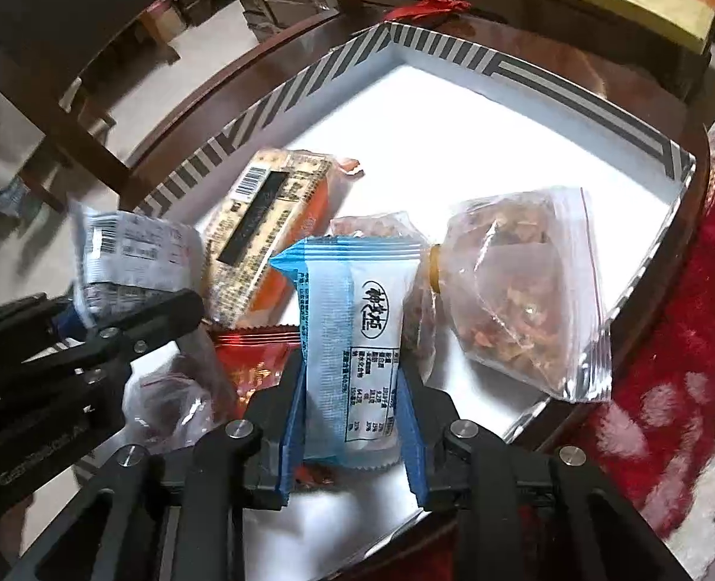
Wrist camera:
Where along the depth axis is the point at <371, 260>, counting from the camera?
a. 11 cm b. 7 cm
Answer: a.
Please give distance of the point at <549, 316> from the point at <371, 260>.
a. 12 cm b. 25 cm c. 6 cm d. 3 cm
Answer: c.
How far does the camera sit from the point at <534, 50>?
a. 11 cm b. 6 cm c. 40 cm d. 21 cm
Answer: d.
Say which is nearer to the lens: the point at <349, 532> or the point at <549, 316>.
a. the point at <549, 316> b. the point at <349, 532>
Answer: a.
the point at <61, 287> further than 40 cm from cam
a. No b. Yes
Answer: b.
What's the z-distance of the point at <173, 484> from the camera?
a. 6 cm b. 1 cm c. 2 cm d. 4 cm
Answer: a.
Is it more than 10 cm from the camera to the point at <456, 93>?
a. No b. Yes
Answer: b.
